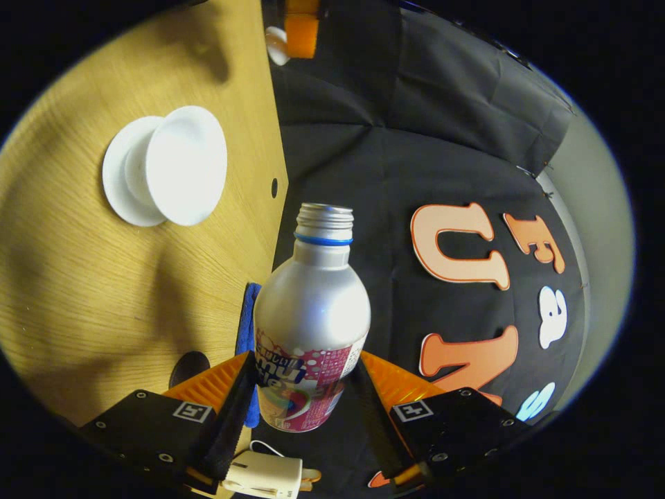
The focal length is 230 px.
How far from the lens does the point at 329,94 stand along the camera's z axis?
0.585 m

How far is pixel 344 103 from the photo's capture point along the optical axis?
589 mm

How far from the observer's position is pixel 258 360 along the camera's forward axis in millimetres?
99

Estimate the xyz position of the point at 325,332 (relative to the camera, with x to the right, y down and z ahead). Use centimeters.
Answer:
(-0.2, 3.9, 8.6)

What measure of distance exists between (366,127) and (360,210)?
309 mm

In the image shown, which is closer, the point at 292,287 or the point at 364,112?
the point at 292,287

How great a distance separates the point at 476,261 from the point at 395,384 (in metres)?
0.535

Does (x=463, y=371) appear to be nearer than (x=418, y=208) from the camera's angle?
Yes

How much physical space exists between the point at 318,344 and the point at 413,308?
16.40 inches

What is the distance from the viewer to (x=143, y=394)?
0.049 m

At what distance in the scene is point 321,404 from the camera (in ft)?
0.334

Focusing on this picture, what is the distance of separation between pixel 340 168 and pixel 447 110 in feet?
1.768

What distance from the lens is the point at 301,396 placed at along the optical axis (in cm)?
9.5

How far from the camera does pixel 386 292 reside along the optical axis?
0.470m

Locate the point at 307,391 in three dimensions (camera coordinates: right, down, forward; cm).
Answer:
(-1.0, 8.5, 9.4)

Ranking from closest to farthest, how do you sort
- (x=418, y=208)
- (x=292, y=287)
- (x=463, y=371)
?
(x=292, y=287) < (x=463, y=371) < (x=418, y=208)

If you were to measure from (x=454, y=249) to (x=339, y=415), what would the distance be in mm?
514

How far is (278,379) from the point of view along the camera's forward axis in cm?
9.3

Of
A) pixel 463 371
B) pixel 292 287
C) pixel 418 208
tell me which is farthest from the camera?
pixel 418 208

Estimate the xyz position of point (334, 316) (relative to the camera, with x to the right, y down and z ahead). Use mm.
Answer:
(1, 31, 88)

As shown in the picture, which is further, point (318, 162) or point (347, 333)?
point (318, 162)

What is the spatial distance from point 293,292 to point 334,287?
1.7 cm

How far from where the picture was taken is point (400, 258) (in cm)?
50.8
